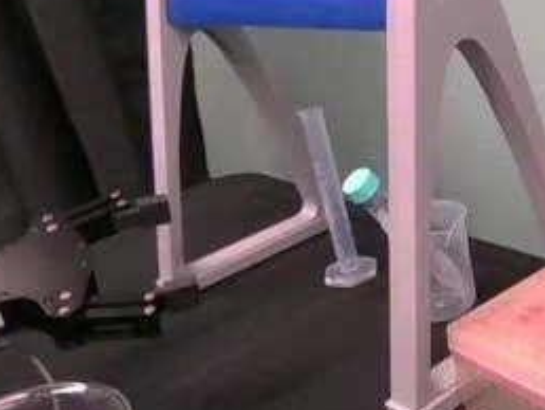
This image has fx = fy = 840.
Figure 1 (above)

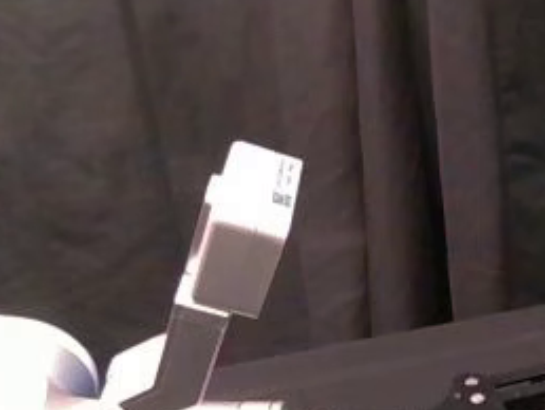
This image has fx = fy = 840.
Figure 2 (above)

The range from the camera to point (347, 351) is 0.713 meters.
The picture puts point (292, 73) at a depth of 1.106 meters.
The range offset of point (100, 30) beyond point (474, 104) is 0.292 meters.
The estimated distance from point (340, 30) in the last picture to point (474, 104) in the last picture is 0.263 meters.
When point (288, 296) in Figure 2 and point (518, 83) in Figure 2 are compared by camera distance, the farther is point (288, 296) in Figure 2.
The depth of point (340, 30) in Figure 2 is 1.045 meters.
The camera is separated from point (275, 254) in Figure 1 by 0.714 meters.
